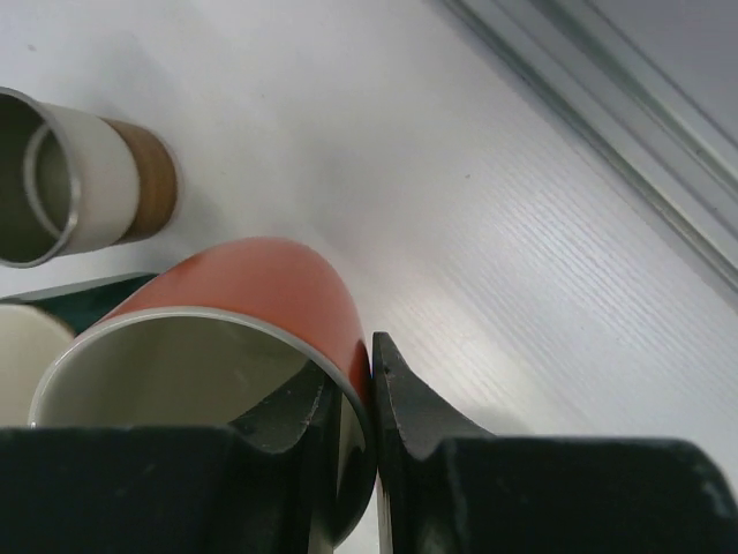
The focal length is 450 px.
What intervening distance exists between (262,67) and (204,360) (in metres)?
0.173

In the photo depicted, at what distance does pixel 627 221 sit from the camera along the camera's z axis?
0.722ft

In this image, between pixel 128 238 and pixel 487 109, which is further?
pixel 128 238

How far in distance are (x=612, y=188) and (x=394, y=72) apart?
0.124 meters

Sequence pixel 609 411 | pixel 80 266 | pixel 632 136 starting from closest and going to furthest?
pixel 632 136, pixel 609 411, pixel 80 266

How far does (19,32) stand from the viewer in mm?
277

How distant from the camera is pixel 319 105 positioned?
0.244 meters

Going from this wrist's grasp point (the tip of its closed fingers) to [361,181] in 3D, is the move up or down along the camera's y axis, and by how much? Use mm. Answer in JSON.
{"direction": "up", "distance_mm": 74}

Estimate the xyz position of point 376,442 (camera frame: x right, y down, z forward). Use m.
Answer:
(0.002, 0.038, 0.107)

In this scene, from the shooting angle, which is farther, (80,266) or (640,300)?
(80,266)

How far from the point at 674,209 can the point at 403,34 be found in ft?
0.523

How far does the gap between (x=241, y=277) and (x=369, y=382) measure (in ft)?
0.142

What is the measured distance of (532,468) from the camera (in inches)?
1.27

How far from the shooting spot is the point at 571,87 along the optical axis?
216 mm

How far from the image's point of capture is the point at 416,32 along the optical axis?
0.226 meters

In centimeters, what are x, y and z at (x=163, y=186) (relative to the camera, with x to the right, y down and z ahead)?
(-11.6, -5.3, 25.3)

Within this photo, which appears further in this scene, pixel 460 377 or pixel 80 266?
pixel 80 266

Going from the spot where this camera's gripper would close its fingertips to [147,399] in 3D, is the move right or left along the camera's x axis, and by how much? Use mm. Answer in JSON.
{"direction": "left", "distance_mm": 63}

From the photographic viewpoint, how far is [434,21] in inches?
8.82

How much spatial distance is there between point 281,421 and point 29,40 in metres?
0.327

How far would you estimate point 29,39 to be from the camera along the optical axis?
277mm

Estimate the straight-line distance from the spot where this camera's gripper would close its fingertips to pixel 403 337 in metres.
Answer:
0.110

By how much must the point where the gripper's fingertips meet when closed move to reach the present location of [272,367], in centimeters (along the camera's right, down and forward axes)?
(-3.0, 1.0, 1.0)

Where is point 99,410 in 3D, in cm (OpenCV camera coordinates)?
(-7.2, 3.5, 11.9)

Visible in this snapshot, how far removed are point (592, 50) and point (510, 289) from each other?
0.120 metres

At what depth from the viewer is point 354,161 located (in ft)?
0.802

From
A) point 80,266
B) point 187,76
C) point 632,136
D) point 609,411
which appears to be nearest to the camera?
point 632,136
